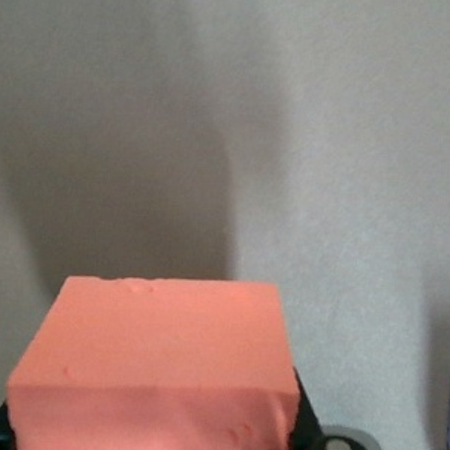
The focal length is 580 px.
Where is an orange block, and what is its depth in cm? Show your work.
Pixel: (155, 395)
Opposite edges: (9, 411), (296, 411)
Apparent size = 296 - 9 = 287 px
Real size ~ 5.9 cm
Distance from the camera = focal length * real size / apparent size = 580 * 5.9 / 287 = 11.9 cm
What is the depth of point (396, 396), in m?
0.228
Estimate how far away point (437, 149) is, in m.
0.205
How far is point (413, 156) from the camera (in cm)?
20.6
